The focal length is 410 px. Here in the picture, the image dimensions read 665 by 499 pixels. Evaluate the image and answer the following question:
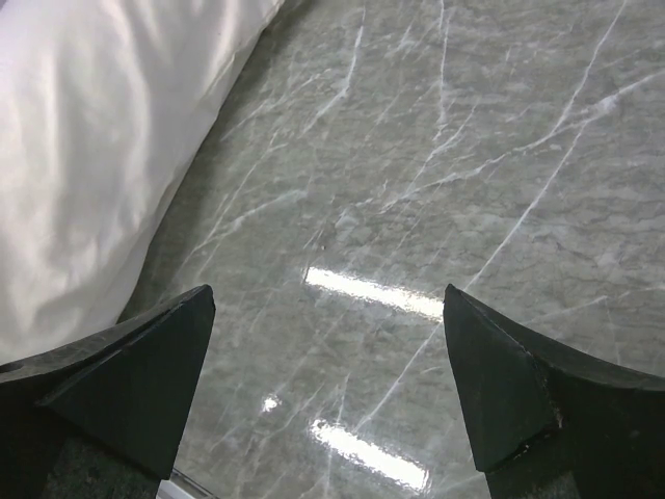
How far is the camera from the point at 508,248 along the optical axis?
1.117ft

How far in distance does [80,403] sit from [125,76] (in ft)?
1.49

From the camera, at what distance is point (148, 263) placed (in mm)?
516

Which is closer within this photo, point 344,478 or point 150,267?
point 344,478

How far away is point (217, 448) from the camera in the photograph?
0.39m

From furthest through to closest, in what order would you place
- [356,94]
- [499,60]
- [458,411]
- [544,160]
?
[356,94] → [499,60] → [544,160] → [458,411]

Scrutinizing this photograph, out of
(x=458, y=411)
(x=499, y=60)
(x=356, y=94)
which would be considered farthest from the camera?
(x=356, y=94)

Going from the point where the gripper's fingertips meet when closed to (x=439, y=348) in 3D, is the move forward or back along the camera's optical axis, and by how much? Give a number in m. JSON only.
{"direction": "forward", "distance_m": 0.189}

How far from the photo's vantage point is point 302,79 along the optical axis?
50.7 centimetres

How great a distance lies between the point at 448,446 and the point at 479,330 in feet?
0.80

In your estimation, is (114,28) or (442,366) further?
(114,28)

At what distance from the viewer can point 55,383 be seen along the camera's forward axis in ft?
0.23

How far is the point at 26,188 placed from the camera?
1.275ft

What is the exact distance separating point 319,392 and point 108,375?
30.4 cm

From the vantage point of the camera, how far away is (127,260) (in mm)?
447

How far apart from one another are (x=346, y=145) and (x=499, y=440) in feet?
1.26

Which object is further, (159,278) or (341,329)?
(159,278)

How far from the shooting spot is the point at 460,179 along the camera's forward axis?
1.241 ft

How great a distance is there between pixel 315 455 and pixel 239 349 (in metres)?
0.13

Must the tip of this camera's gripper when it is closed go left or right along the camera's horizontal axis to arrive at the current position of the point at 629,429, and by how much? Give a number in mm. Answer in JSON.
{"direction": "right", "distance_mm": 43}

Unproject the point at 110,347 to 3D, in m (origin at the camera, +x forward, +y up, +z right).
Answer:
(0.089, -0.022, -0.051)

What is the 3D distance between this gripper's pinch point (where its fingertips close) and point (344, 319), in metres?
0.24

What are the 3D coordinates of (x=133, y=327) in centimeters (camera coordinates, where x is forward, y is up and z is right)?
(10.3, -2.0, -5.2)

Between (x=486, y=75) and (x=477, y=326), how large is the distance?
365mm

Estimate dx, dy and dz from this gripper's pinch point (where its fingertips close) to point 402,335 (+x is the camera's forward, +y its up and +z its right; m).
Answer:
(0.204, -0.058, 0.059)

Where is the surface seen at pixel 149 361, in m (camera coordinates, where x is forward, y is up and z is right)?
(0.101, -0.028, -0.048)

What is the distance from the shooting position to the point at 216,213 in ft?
1.62
